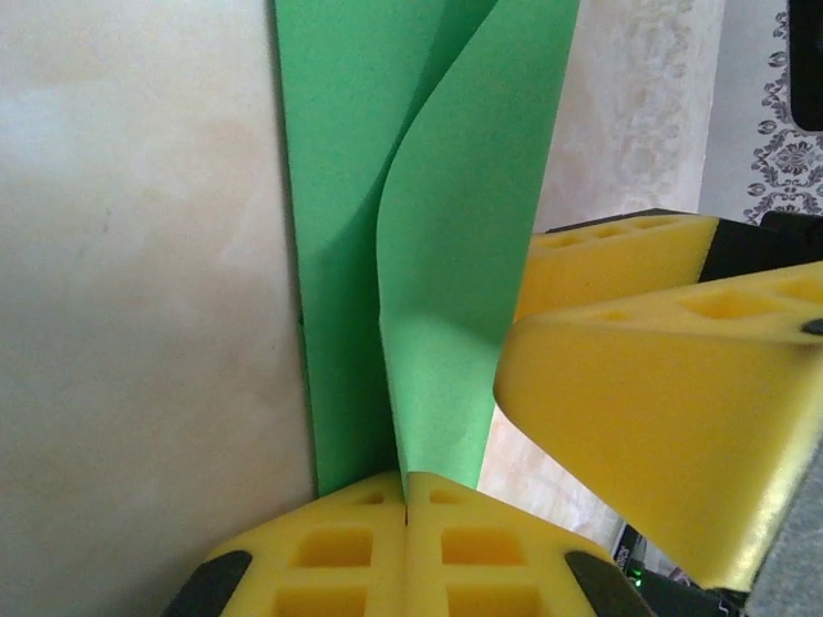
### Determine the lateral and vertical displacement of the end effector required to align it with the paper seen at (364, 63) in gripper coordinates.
Left by 0.3 inches, up by 2.8 inches

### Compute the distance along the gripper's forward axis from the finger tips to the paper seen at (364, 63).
~0.5 inches

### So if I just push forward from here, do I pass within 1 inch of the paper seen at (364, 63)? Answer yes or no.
No

